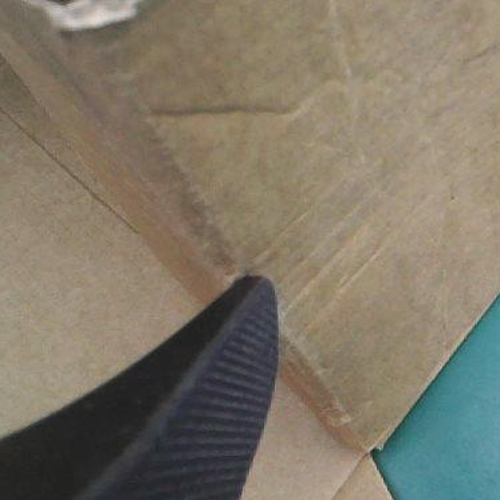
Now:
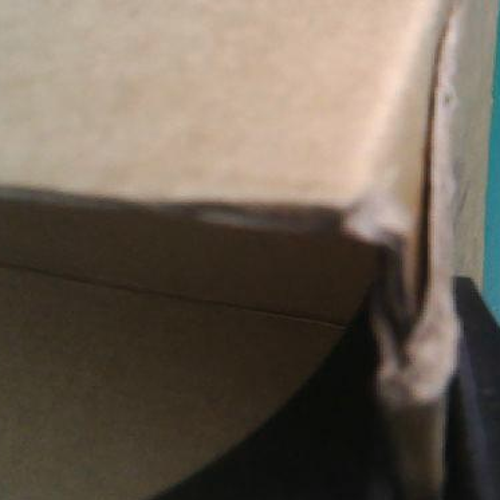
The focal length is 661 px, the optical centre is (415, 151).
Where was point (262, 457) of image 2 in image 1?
on the gripper
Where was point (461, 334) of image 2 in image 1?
on the gripper
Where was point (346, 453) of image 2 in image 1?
on the gripper
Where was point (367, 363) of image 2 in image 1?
on the gripper
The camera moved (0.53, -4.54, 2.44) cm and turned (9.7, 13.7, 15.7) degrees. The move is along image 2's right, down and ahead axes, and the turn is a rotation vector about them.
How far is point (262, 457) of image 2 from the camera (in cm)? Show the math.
Match in image 1: it moves with the camera, so can't triangulate
Depth by eye ≈ 6.6 cm
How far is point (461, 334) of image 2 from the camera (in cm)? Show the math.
Match in image 1: it moves with the camera, so can't triangulate
Depth by eye ≈ 9.3 cm
